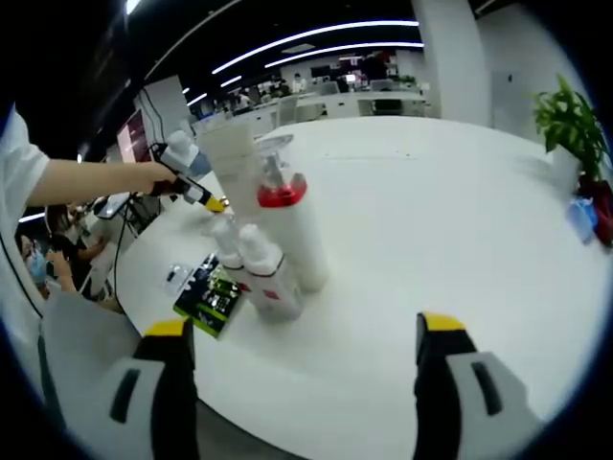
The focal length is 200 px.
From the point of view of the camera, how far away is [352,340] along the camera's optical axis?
0.169 metres

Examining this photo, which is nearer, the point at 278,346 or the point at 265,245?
the point at 265,245

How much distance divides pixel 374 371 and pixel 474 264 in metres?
0.178

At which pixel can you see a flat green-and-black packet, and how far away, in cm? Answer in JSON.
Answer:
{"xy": [209, 296], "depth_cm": 24.6}

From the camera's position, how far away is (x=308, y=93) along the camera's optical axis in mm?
3898

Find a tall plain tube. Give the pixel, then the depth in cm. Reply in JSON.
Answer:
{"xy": [231, 158], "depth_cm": 16.3}

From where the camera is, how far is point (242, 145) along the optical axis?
0.154 metres

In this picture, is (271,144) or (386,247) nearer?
(271,144)

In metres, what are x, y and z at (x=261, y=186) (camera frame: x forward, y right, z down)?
(0.159, -0.035, -0.035)

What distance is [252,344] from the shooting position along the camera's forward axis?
0.187 meters

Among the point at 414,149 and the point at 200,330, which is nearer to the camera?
the point at 200,330

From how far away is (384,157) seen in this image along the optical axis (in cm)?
45.5

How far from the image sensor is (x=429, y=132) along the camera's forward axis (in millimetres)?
565

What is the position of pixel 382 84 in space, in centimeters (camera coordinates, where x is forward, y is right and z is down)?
(254.0, 131.2, -241.8)

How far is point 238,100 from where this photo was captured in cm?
413.0

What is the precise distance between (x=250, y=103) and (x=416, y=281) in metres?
5.317

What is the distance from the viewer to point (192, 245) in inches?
14.07

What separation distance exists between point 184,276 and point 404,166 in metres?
0.501

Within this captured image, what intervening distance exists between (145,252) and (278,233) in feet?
1.476

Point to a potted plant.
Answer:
(570,120)
